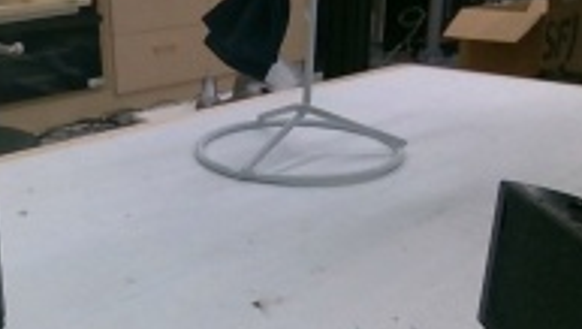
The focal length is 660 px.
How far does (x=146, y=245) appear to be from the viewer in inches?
11.74

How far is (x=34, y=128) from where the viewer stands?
2.727 meters

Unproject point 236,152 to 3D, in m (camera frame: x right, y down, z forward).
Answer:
(-0.037, -0.008, 0.439)

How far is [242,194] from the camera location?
0.365 meters

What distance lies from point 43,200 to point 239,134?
17.3cm

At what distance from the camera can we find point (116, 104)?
2.992 metres

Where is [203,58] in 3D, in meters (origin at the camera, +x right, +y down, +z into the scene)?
(-0.446, -0.533, 3.298)

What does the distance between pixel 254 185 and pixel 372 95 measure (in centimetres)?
25.3

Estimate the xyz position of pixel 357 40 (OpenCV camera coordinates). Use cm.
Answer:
(15.4, -29.9, 164.6)

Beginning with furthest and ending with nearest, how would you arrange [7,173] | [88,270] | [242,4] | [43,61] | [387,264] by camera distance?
[43,61] > [7,173] > [242,4] > [387,264] > [88,270]

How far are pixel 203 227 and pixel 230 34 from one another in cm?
10.3

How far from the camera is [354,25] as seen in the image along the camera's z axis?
5.350 feet

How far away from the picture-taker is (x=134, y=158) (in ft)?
1.380

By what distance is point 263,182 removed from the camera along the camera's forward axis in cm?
38.4

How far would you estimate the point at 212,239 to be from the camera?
306 mm

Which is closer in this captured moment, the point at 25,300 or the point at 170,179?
the point at 25,300

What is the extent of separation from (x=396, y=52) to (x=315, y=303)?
3691 millimetres

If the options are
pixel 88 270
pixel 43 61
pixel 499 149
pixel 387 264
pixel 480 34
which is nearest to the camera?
pixel 88 270

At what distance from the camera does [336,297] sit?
0.863 feet

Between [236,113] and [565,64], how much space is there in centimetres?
219.7

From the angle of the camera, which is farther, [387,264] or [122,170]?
[122,170]

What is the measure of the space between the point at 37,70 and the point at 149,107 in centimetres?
59.3

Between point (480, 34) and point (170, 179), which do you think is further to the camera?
point (480, 34)
